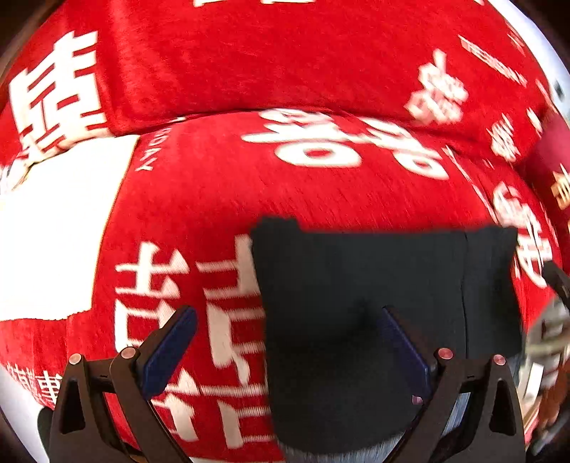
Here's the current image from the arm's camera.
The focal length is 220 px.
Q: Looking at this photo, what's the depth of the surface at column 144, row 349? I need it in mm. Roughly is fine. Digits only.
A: 67
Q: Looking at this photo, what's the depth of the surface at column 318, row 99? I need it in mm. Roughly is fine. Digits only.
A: 338
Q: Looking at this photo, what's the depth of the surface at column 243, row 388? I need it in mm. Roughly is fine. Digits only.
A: 153
